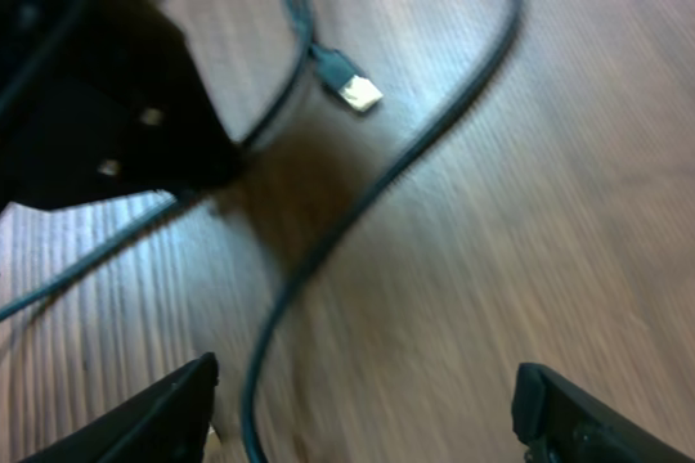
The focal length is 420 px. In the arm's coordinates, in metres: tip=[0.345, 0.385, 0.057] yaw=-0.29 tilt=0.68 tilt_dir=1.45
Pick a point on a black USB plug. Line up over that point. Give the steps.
Black USB plug: at (344, 81)
Where the gripper would land: (395, 364)
Gap right in the picture: about -0.020 m
Gap up in the picture: about 0.120 m
Picture right, in the arm's axes = (cos(yaw), sin(yaw)) = (cos(-0.29), sin(-0.29)) = (0.958, -0.286)
Picture up, in the arm's axes = (-sin(yaw), cos(yaw)) = (0.286, 0.958)
Move = gap right * picture right + gap up * picture up = -0.020 * (0.958, -0.286) + 0.120 * (0.286, 0.958) = (0.015, 0.121) m
New position = tip + move = (0.345, 0.385) + (0.015, 0.121) = (0.360, 0.506) m
Length of the move = sqrt(0.015^2 + 0.121^2) = 0.122 m
Lined up before the move (within 0.02 m)? 0.122 >= 0.02, so no
